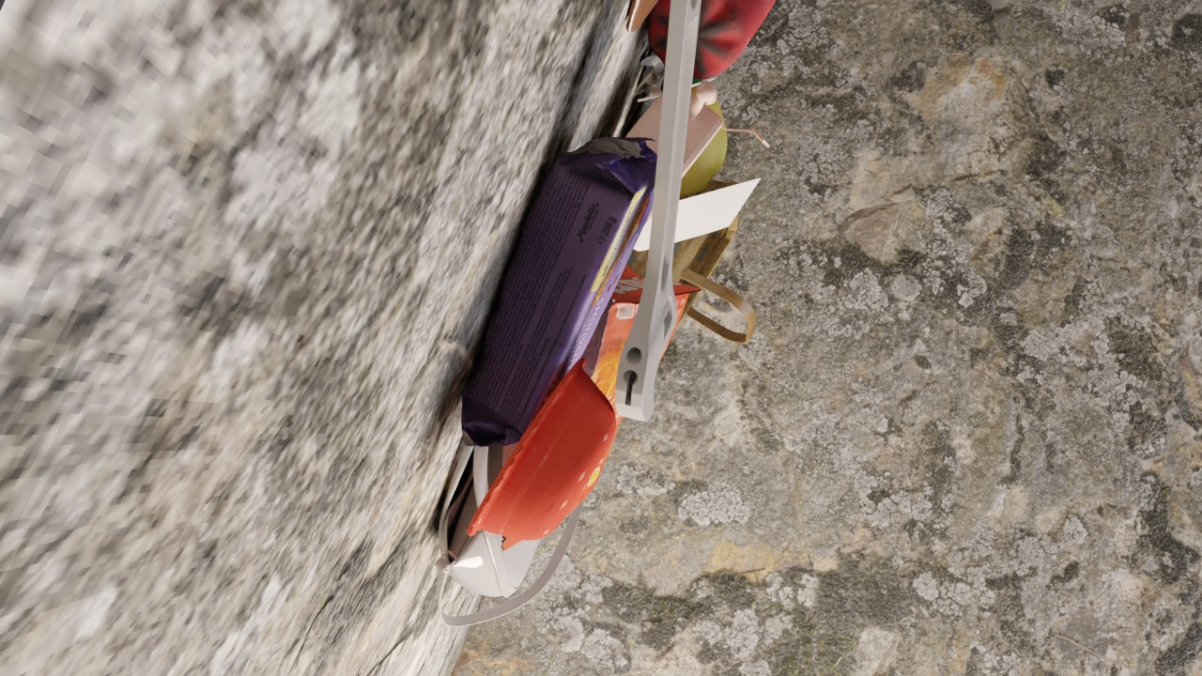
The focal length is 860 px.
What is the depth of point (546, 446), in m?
0.514
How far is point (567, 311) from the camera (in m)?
0.507
